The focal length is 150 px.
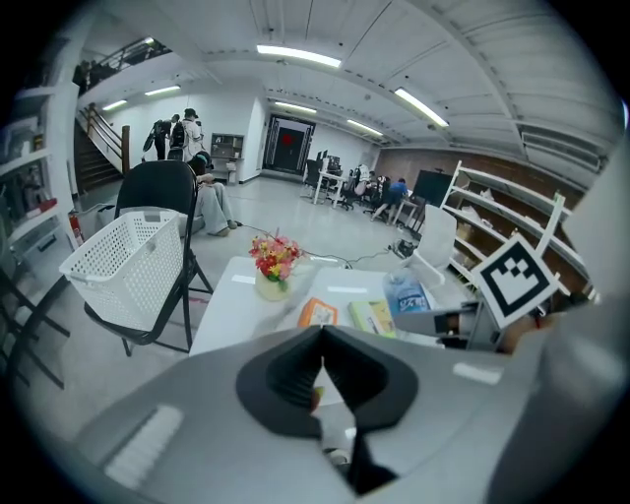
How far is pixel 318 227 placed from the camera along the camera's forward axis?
86.74 inches

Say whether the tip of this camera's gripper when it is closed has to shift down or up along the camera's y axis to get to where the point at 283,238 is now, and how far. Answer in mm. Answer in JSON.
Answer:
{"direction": "up", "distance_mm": 90}

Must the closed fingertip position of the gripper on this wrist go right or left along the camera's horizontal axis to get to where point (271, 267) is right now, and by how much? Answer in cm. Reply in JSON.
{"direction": "left", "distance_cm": 12.8}

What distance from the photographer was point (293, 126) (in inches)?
173.22

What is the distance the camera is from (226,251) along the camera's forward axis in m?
1.213

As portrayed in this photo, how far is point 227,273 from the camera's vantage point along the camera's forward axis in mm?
482

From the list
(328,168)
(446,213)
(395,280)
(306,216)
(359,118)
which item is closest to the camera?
(395,280)

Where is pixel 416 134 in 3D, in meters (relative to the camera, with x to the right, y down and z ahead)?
(2.971, -3.602, 3.350)

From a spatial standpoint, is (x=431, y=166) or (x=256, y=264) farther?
(x=431, y=166)

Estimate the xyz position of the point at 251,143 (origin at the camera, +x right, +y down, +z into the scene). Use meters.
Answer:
(-1.914, -3.034, 3.390)

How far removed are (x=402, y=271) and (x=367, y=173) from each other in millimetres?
3720

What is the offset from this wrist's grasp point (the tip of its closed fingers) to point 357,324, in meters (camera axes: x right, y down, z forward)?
(0.111, 0.176, 0.322)

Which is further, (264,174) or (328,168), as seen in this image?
(264,174)

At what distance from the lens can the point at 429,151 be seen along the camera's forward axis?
127.97 inches

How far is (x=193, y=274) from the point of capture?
1.603 feet

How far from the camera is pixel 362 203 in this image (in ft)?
16.507

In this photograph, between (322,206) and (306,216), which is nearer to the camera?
(306,216)

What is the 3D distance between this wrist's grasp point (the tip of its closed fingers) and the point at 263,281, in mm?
361

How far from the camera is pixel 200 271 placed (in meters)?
0.523

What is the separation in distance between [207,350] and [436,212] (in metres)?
1.347

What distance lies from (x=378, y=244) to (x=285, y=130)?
5265 mm

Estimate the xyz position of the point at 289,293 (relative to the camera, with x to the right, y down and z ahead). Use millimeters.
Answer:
(-103, 146, 492)

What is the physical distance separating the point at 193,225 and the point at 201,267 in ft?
1.881

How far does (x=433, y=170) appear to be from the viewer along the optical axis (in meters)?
3.177

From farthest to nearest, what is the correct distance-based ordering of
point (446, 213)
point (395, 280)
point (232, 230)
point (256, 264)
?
1. point (232, 230)
2. point (446, 213)
3. point (256, 264)
4. point (395, 280)

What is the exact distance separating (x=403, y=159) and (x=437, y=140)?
54.36 inches

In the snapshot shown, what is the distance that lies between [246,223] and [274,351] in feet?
6.366
